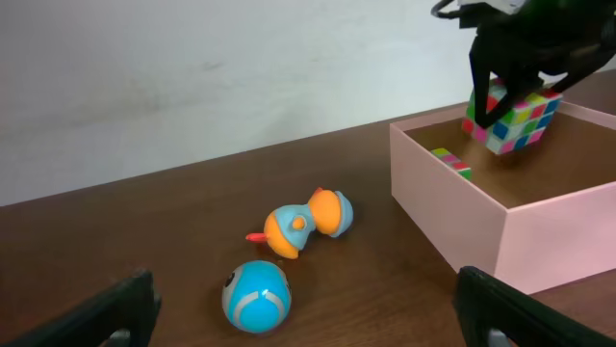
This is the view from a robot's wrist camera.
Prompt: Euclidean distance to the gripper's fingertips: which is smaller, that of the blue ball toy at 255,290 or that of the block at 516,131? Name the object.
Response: The blue ball toy

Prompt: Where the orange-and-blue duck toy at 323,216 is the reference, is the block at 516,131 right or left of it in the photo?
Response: Right

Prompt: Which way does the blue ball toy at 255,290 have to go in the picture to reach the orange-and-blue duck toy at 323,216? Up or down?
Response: Up

